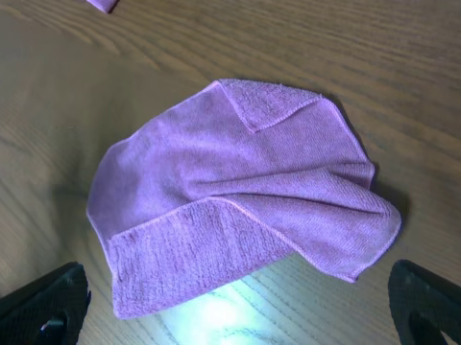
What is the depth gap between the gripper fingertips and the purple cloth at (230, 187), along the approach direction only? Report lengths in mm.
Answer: 203
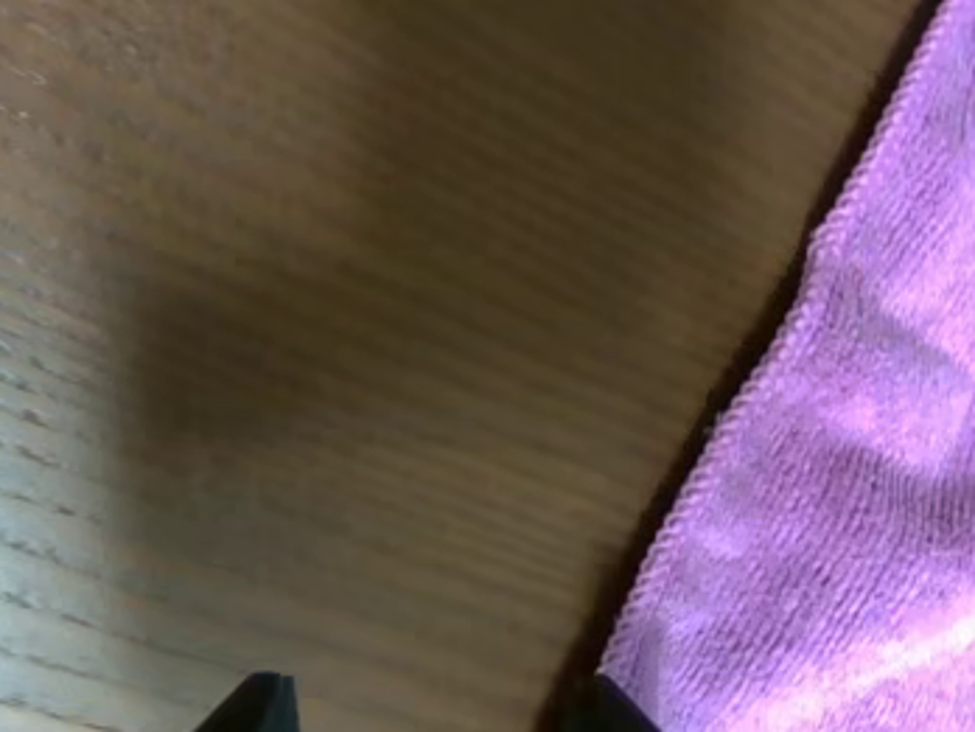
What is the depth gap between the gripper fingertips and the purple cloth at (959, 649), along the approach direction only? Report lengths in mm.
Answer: 71
